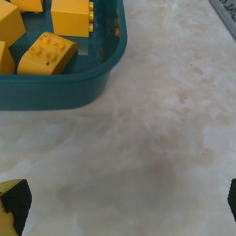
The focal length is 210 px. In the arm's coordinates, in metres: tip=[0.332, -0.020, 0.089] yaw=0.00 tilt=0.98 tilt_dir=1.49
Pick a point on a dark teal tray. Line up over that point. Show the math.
Dark teal tray: pixel (40, 91)
Spot straight below the gripper: (116, 208)
Error right in the picture ≈ -0.059 m
Error up in the picture ≈ 0.068 m
Picture right, in the arm's axes = (cos(yaw), sin(yaw)) = (cos(0.00), sin(0.00)) = (1.000, 0.000)
Picture up, in the arm's axes = (-sin(yaw), cos(yaw)) = (0.000, 1.000)
Move = error right × picture right + error up × picture up = -0.059 × (1.000, 0.000) + 0.068 × (0.000, 1.000) = (-0.059, 0.068) m
Target = tip + move = (0.332, -0.020) + (-0.059, 0.068) = (0.273, 0.048) m
Distance to move = √((-0.059)² + 0.068²) = 0.090 m
Lined up before the move (within 0.02 m)? 0.090 ≥ 0.02, so no
